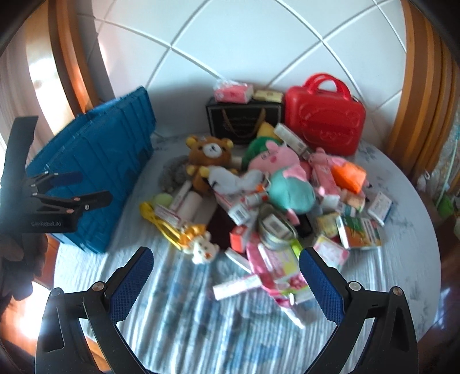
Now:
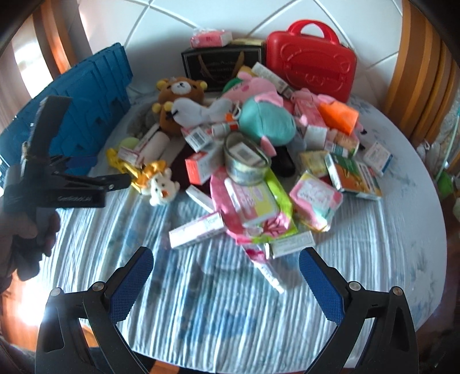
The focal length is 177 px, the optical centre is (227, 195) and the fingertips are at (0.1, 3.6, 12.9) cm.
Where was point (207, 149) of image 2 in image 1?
[246, 223]
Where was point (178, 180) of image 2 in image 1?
[217, 242]
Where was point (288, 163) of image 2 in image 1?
[307, 228]
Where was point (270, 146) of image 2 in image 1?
[294, 216]
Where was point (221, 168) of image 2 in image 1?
[255, 235]
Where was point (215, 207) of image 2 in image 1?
[252, 268]
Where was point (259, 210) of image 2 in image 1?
[286, 269]
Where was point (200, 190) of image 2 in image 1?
[239, 254]
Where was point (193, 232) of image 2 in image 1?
[236, 288]
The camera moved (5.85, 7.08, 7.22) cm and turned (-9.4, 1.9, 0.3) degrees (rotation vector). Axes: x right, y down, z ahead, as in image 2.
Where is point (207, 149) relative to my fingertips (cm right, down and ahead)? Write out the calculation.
Match in image 1: (246, 223)
Lens distortion: small
Without the rotation = (246, 223) rotated by (9.4, -1.9, -0.3) degrees = (240, 194)
Parallax in y = 194 − 149 = 45 px
Pixels from centre = 194 − 195 = -1 px
Depth = (focal length × move down − pixels from centre × move ahead) ÷ parallax = (177 × 7.08 − (-1) × 7.22) ÷ 45 = (1253.16 − (-7.22)) ÷ 45 = 1260.38 ÷ 45 = 28.0 cm
Right of the camera ≈ -3.3 cm
Down from the camera ≈ -7.5 cm
Offset = (right, down, depth) − fingertips = (-3.3, -7.5, 28.0) − (0.1, 3.6, 12.9) = (-3.4, -11.1, 15.1) cm
Between the fingers? no
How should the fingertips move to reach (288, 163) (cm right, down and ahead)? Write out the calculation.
Match in image 1: (307, 228)
Lens distortion: too large to triangulate
Depth ≈ 31.6 cm
Right of the camera ≈ 11.5 cm
Down from the camera ≈ -6.1 cm
Offset = (right, down, depth) − fingertips = (11.5, -6.1, 31.6) − (0.1, 3.6, 12.9) = (11.4, -9.7, 18.7) cm
Between the fingers? no
